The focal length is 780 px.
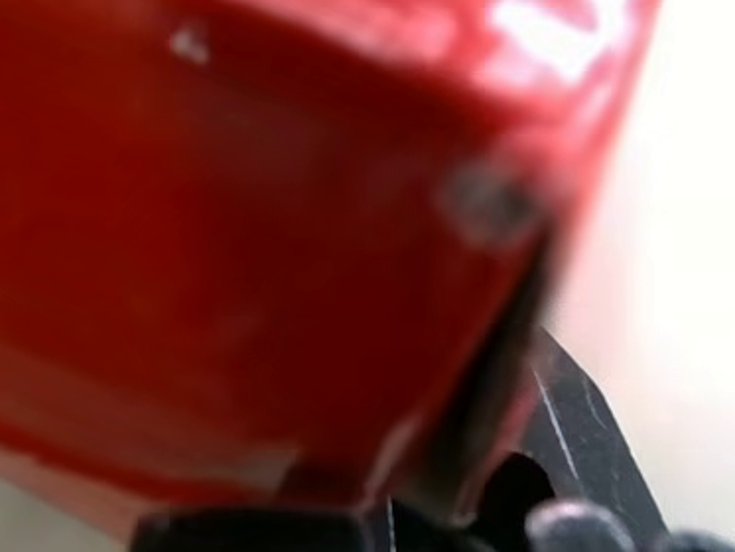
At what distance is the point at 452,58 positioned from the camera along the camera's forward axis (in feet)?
0.224

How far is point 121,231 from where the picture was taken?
70mm

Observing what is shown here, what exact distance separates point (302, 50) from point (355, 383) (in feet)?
0.106

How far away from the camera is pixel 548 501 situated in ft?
0.251

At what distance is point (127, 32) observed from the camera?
0.062m

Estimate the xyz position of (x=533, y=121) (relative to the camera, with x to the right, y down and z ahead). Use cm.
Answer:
(1.5, -1.4, 6.8)

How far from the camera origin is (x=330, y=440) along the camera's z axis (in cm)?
8.2

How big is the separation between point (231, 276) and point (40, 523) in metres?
0.040

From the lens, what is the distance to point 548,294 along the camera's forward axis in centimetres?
7.9

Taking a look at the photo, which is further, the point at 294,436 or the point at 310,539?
the point at 294,436

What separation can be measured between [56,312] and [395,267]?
0.036 meters

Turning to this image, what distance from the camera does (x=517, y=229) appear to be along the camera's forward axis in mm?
64

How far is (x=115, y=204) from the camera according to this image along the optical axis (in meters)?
0.069

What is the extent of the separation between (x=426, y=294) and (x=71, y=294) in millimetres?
35

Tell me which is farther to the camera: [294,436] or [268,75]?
[294,436]

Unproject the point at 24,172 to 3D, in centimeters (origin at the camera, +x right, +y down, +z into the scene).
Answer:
(-3.1, -0.9, 6.9)

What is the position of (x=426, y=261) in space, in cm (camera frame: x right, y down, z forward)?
(0.5, -0.1, 6.6)

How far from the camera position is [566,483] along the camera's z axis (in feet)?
0.253

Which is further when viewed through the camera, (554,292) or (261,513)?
(554,292)

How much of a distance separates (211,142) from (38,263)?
24 millimetres
